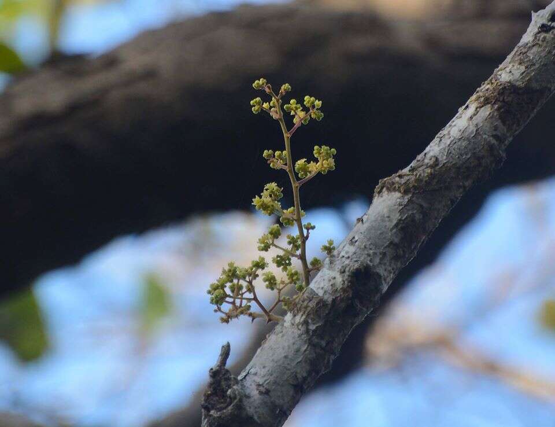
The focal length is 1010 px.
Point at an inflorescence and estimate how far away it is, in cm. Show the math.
Position in the image: (269, 205)
Opposite edges: (255, 317), (307, 95)
Size in pixels = √((307 - 255)² + (317 - 95)²) = 228 px
Actual size ≈ 7.8 cm
Distance from the camera = focal length × actual size / size in pixels = 1010 × 7.8 / 228 = 34.6 cm
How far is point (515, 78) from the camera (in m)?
0.35
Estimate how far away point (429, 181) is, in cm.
34.1
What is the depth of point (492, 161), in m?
0.34
